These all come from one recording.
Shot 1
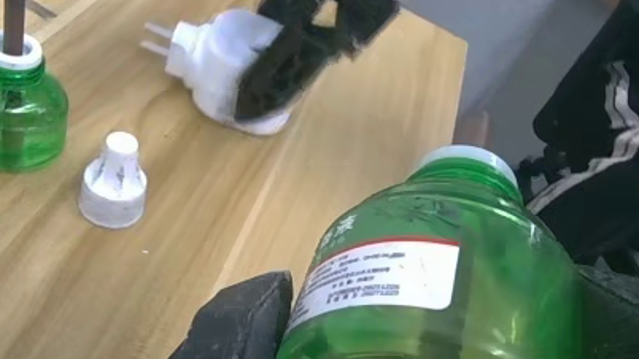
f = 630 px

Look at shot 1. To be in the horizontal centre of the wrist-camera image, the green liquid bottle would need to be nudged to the right.
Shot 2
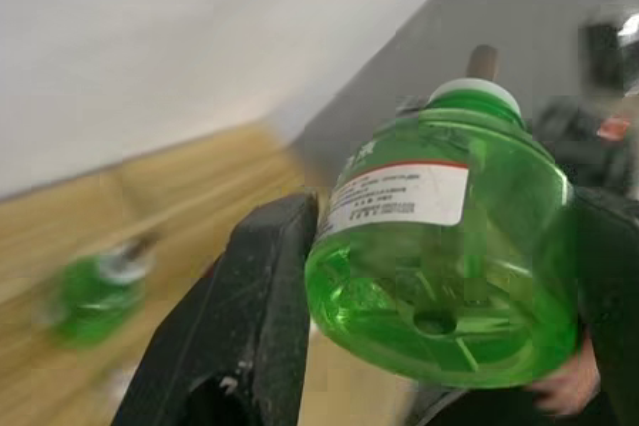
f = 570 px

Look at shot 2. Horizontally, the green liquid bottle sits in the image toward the right.
